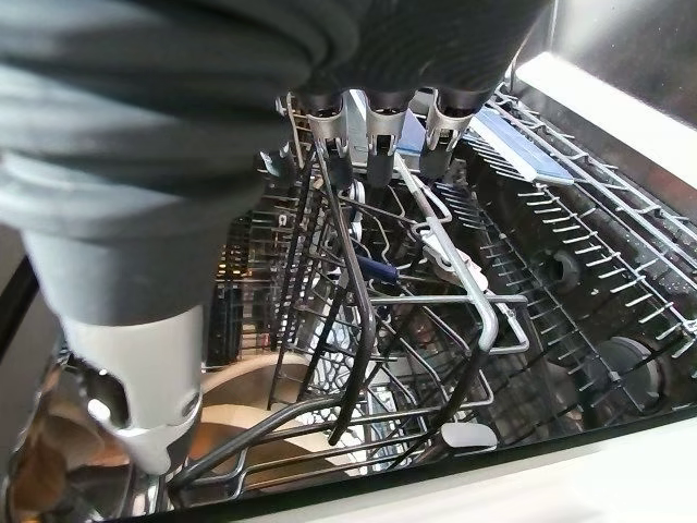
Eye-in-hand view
1. Which lies at a shorter distance from the camera: the spot at pixel (164,362) or the spot at pixel (126,442)?
Between the spot at pixel (126,442) and the spot at pixel (164,362), the nearer to the camera turns out to be the spot at pixel (164,362).
2. How far back from the lens is the spot at pixel (378,144), in inches?
The camera depth at the spot at pixel (378,144) is 6 in.
3. How far does the spot at pixel (180,385) lie from the point of view of this shot, in inches?
Measured from the camera, the spot at pixel (180,385) is 4 in away.
4. How far do you reckon the spot at pixel (353,40) is from the spot at pixel (320,90), in inches?
The spot at pixel (353,40) and the spot at pixel (320,90) sit about 1 in from each other.
5. Depth of the spot at pixel (104,441) from the viewer, in inches?
The spot at pixel (104,441) lies at roughly 8 in from the camera.
6. Which is closest to the camera between the spot at pixel (353,40) and the spot at pixel (320,90)?
Measured from the camera, the closer of the spot at pixel (353,40) and the spot at pixel (320,90) is the spot at pixel (353,40).
